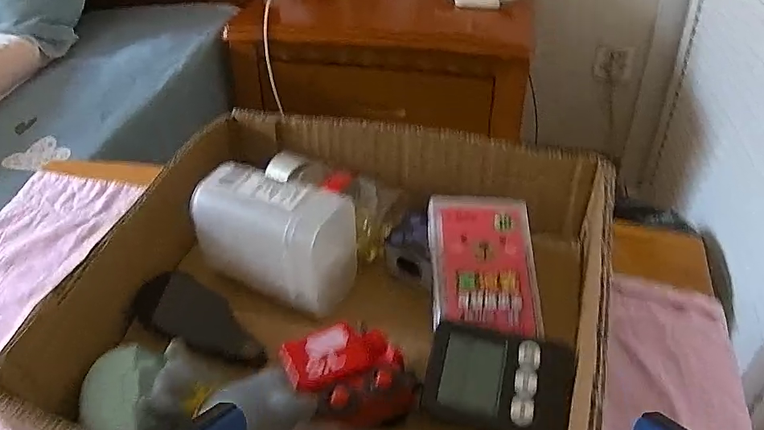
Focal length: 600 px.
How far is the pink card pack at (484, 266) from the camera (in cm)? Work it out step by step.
True span ≈ 5.4 cm
Edges: (433, 270), (534, 264)
Apparent span = √((534 − 433)² + (270 − 264)²) = 101 px
Distance from the camera = focal length × true span ÷ apparent span = 600 × 5.4 ÷ 101 = 32.1 cm
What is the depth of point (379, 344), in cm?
27.0
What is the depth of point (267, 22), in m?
0.813
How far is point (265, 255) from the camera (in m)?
0.298
